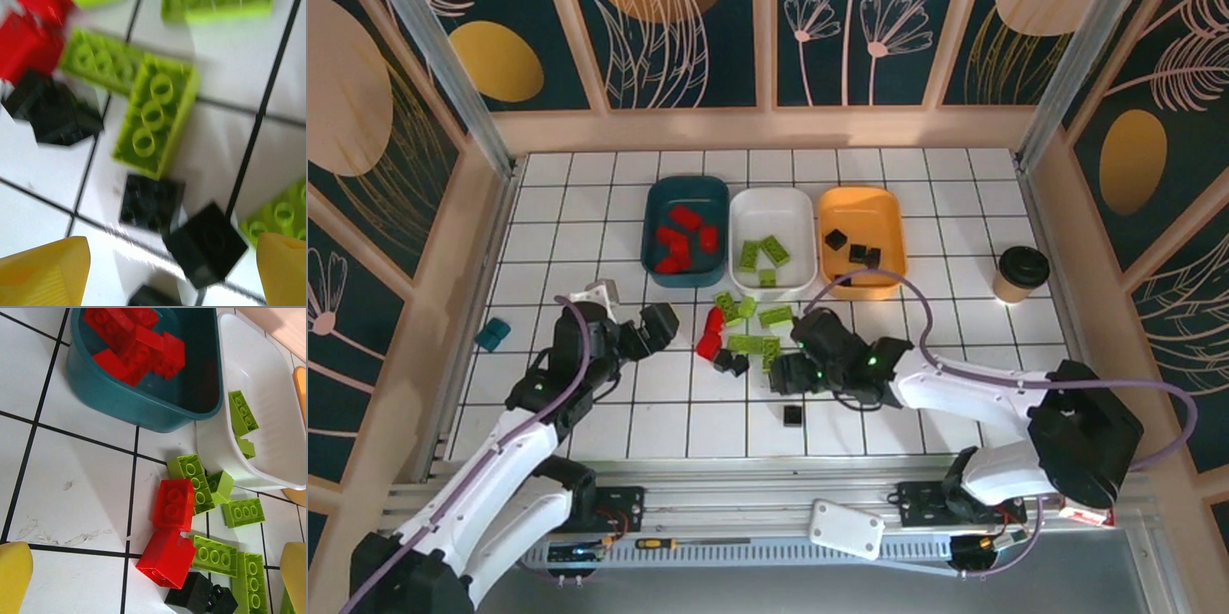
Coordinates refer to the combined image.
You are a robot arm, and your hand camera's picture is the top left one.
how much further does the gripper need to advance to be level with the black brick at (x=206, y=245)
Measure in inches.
Approximately 0.9 in.
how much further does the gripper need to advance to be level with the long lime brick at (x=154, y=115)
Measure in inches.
Approximately 2.9 in.
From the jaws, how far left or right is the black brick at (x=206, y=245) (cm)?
Probably 1.7 cm to the right.
